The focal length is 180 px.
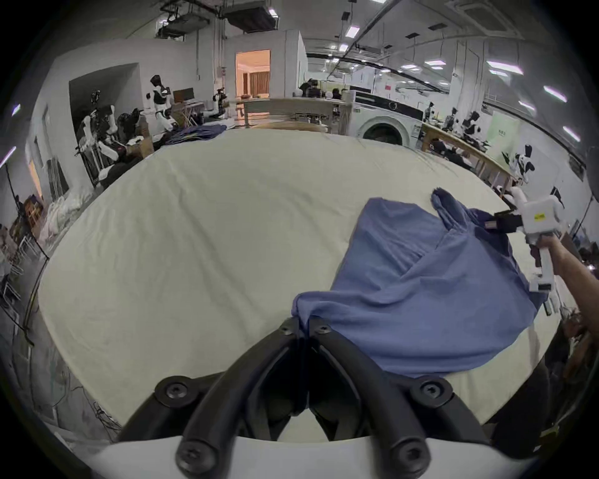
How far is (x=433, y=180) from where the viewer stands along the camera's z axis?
49.7 cm

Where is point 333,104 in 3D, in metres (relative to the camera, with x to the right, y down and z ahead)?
(0.249, -1.018, 1.069)

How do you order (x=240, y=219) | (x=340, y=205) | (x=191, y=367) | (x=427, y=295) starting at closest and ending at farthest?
1. (x=191, y=367)
2. (x=427, y=295)
3. (x=240, y=219)
4. (x=340, y=205)

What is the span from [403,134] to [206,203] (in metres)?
1.488

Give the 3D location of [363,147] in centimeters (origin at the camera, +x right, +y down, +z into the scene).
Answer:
(26.8, -39.0, 65.7)

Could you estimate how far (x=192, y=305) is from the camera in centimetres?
17.5

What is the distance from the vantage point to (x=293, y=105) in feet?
3.604

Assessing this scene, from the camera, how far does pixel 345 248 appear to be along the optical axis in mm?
254

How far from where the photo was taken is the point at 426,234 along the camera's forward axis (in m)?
0.264

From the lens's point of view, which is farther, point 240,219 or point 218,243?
point 240,219

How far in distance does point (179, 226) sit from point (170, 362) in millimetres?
217

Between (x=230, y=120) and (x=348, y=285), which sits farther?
(x=230, y=120)

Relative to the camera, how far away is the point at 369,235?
254 millimetres

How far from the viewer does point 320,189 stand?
362mm

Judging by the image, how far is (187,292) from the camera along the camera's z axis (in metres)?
0.184

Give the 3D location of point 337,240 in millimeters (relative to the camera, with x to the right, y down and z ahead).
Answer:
(56, 1, 262)

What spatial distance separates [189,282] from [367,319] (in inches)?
8.34

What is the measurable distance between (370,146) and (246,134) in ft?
1.877

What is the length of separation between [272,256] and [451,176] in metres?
0.863

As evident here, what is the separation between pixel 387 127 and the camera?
3.560 feet

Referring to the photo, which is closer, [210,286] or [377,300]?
[377,300]

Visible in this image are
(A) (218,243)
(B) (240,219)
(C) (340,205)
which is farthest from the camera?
(C) (340,205)
